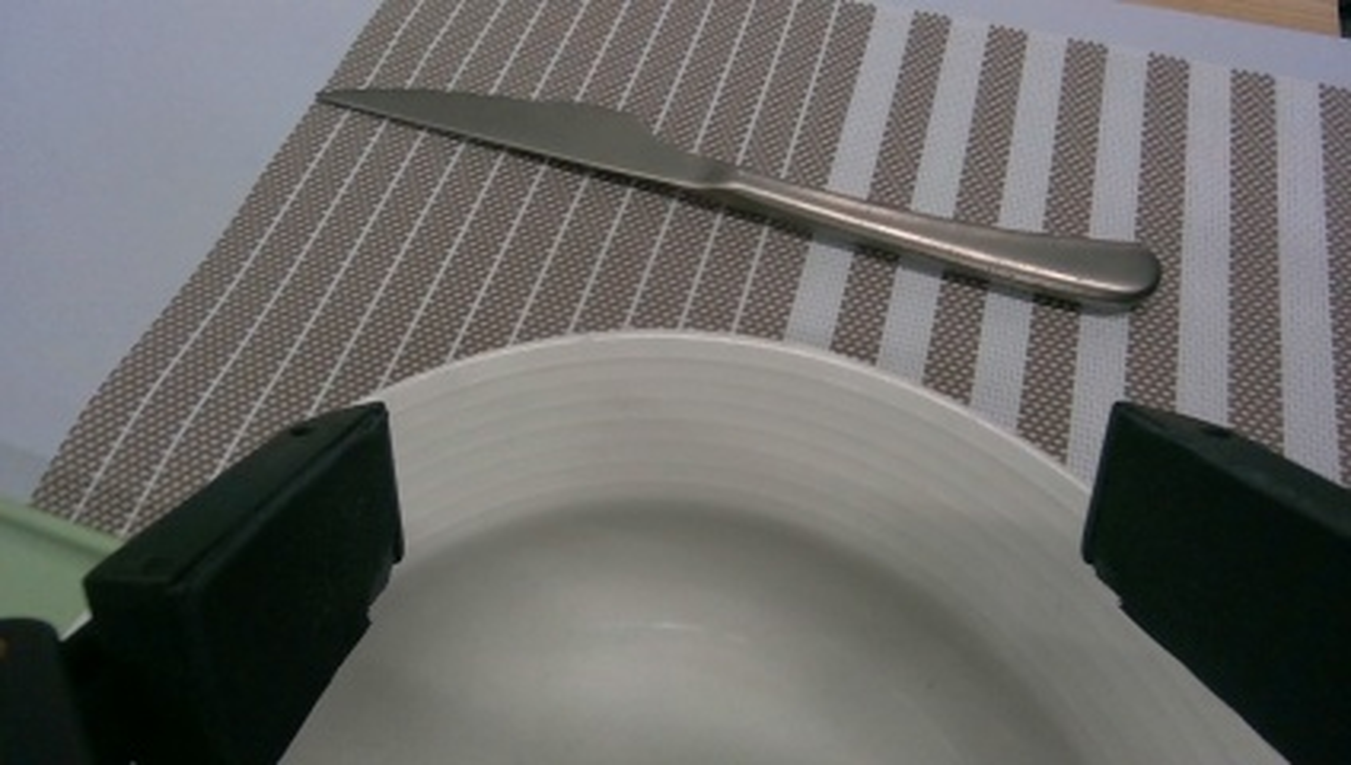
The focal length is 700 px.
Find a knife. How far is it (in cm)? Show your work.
Position in the image: (750, 196)
Opposite edges: (380, 89), (1155, 286)
Span in the image = sqrt((1155 - 380)**2 + (286 - 89)**2) = 800 px
Actual span ~ 21.4 cm
Depth = focal length * actual span / span in the image = 700 * 21.4 / 800 = 18.7 cm
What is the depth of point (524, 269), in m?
0.177
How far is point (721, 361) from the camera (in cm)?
12.8
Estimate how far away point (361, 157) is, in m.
0.194
